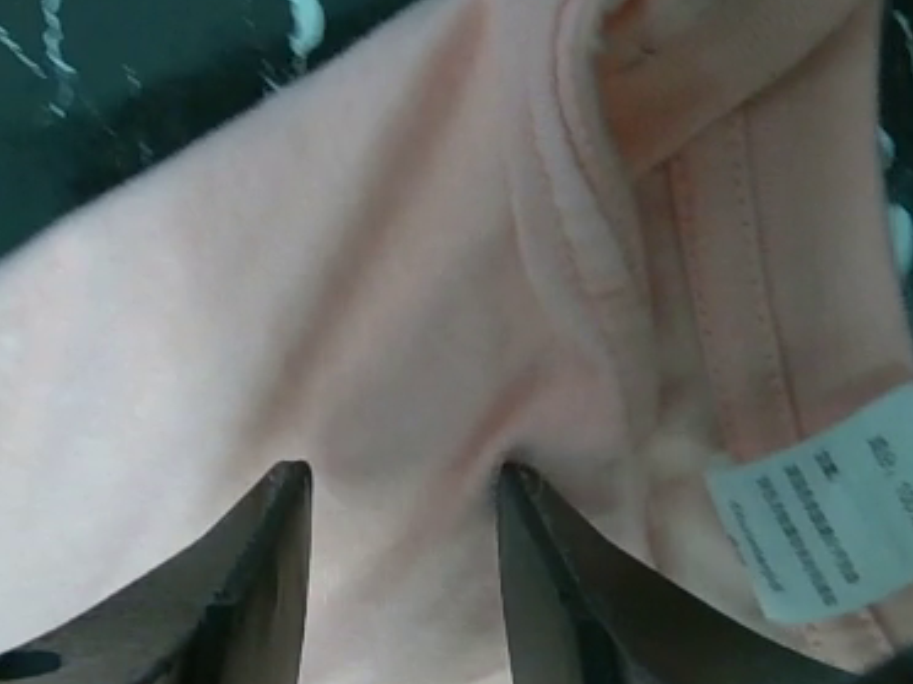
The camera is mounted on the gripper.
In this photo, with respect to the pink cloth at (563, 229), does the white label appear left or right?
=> right
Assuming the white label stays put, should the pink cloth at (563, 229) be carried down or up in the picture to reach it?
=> down
